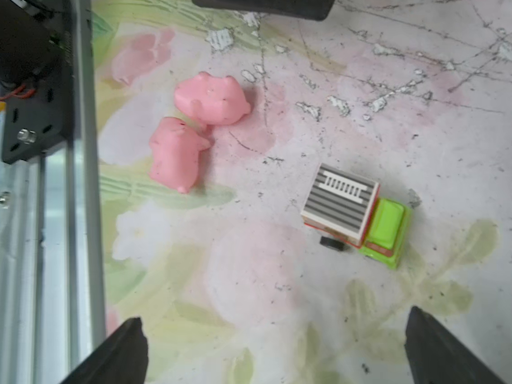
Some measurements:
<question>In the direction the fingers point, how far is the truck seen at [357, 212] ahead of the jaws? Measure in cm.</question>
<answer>4.8 cm more.</answer>
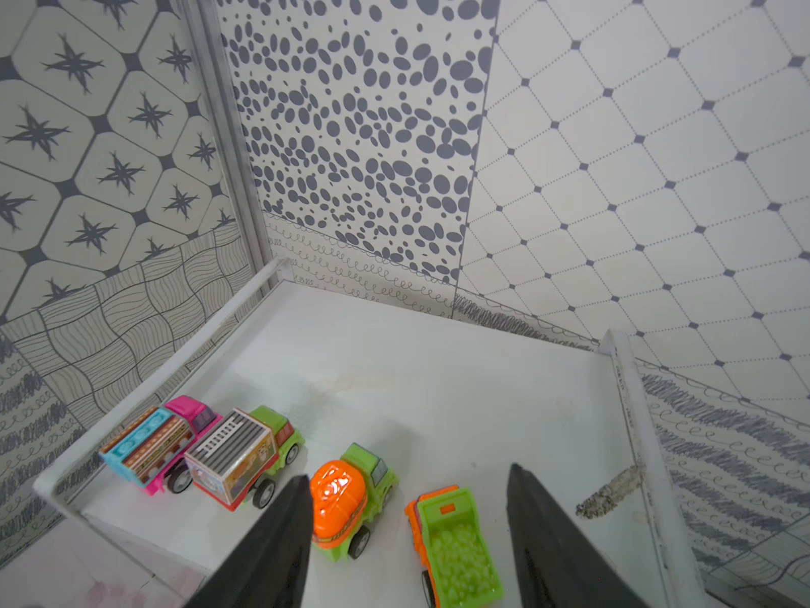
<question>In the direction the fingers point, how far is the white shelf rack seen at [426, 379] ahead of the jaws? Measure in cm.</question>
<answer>12.9 cm more.</answer>
